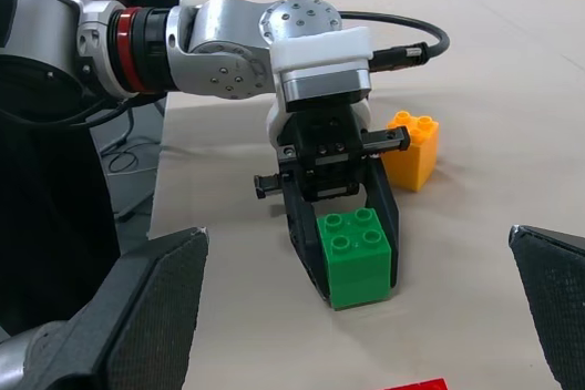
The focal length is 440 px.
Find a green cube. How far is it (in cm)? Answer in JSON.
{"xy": [357, 246], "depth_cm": 20.9}
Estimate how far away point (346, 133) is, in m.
0.244
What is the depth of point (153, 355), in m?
0.069
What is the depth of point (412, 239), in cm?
25.8
